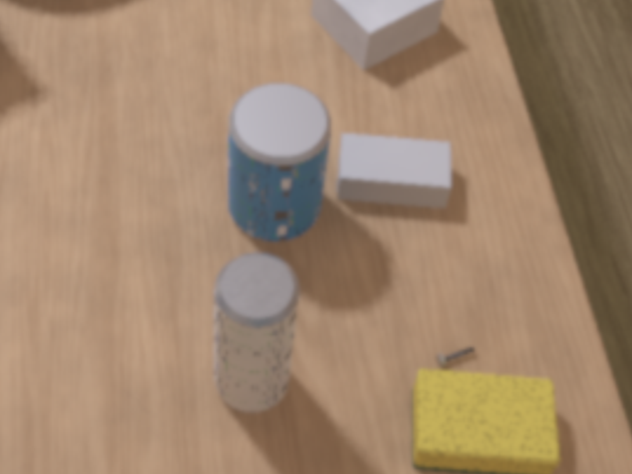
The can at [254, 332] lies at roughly 28.0 in from the camera.
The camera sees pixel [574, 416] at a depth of 32.9 in.
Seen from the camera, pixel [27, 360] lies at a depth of 32.5 in.
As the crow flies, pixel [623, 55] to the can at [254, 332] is 38.8 in.
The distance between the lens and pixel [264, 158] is 31.6 in.
